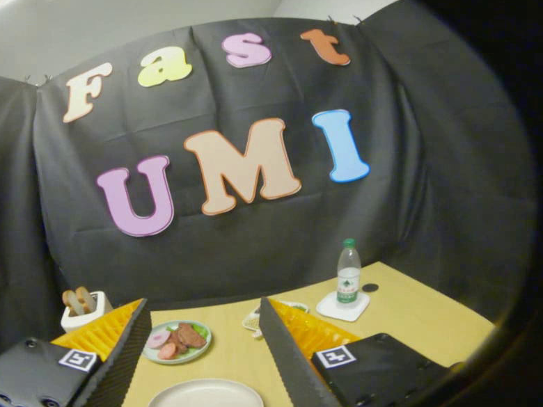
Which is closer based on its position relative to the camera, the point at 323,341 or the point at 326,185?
the point at 323,341

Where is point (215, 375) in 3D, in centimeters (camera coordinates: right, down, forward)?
(-8.6, 43.3, 35.3)

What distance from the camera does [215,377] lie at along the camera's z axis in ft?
1.137

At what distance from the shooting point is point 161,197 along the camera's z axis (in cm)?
73.7

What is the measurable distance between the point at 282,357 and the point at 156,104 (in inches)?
36.11

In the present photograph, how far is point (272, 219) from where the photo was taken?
80.6 centimetres

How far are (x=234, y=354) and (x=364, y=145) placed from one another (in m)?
0.904

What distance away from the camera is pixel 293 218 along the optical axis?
2.685 ft

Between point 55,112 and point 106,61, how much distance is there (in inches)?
14.77

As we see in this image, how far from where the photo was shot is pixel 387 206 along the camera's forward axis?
85.3 centimetres

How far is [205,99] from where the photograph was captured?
0.738 m

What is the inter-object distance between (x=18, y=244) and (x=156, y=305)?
0.727 m

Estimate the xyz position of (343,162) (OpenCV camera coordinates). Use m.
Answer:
(0.281, -0.175, 0.829)

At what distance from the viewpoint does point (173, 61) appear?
27.74 inches

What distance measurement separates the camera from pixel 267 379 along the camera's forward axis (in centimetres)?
33.5

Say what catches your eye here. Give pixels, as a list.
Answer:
- half-hidden holder (253, 319)

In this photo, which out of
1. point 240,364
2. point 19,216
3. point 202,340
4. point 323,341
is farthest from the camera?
point 19,216
